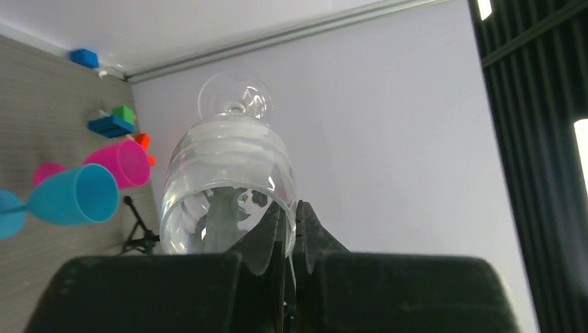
**How far does the surface at (98, 272) lie from the point of view of this shot (centimeters)? Number only.**
3.2

**closer one? the surface at (145, 91) / the surface at (552, 39)**
surface at (145, 91)

**Can you tell if the surface at (436, 151) is closer to the camera than the surface at (127, 23)?**
No.

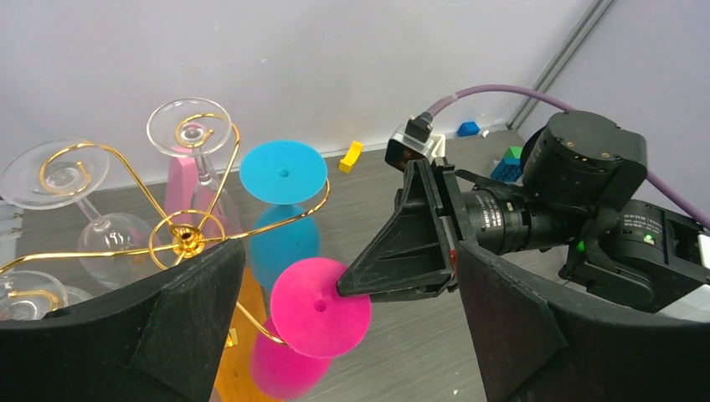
**How far does the surface at (479, 41) lie from the point of view of this shot (centimeters)? Number only.**
73.3

**closer one? the surface at (319, 184) / the surface at (481, 110)**
surface at (319, 184)

**Can you tell if the surface at (295, 354) is closer to the camera than the surface at (367, 47)?**
Yes.

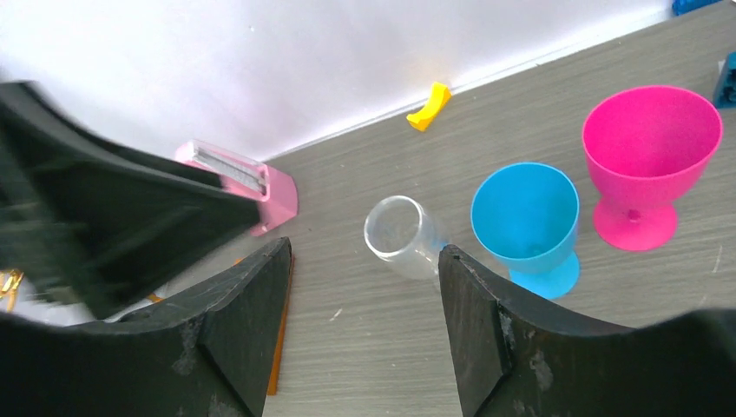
**How far does the surface at (627, 81) lie from the point of view of this shot (centimeters)? Number only.**
46.9

**closer one? the surface at (456, 157) / the surface at (292, 139)**
surface at (456, 157)

**Can you tell if the surface at (558, 199) is closer to the camera than the surface at (232, 166)?**
Yes.

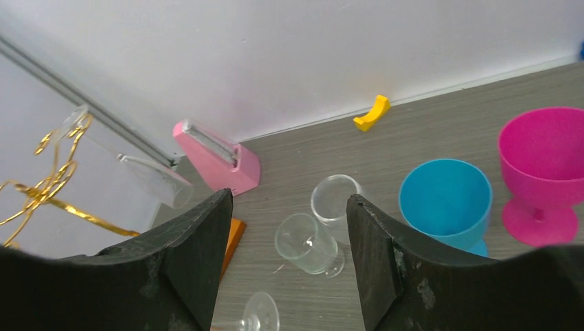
**How far does the surface at (334, 273) lie from the point of view of this shot (centimeters)? Number only.**
47.1

**closer one? the surface at (513, 201) / the surface at (447, 263)**
surface at (447, 263)

**Can you tell if the surface at (9, 210) is closer to the camera than the surface at (412, 213)?**
No.

